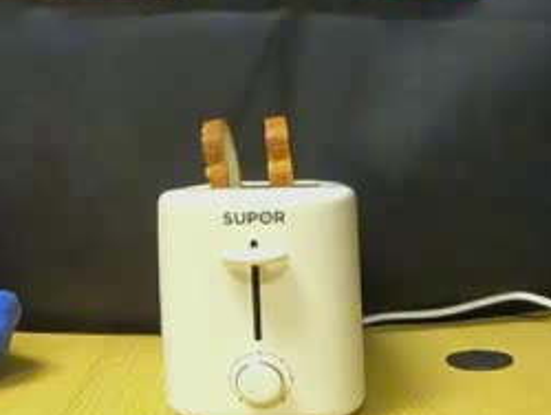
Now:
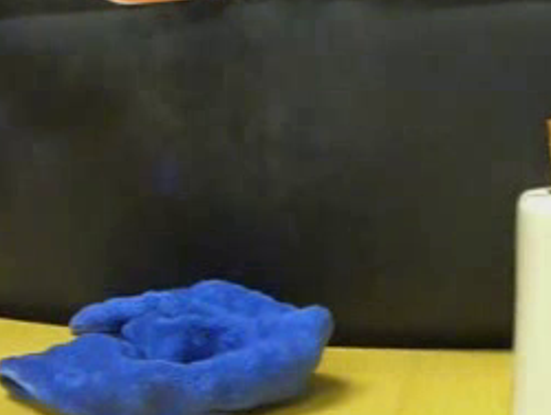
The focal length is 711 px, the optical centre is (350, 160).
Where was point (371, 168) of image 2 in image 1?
[58, 165]
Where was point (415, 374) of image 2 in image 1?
[106, 356]
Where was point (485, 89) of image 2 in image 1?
[167, 92]
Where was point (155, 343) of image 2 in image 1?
out of view
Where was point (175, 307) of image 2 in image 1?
out of view
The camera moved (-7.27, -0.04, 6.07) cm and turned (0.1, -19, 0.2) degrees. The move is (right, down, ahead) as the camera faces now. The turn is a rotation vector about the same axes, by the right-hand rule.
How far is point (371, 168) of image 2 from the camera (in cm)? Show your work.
In image 1: (58, 165)
Lens distortion: too large to triangulate
Depth by eye ≈ 63.1 cm
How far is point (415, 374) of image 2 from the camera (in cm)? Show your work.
In image 1: (106, 356)
Lens distortion: too large to triangulate
Depth by eye ≈ 58.1 cm
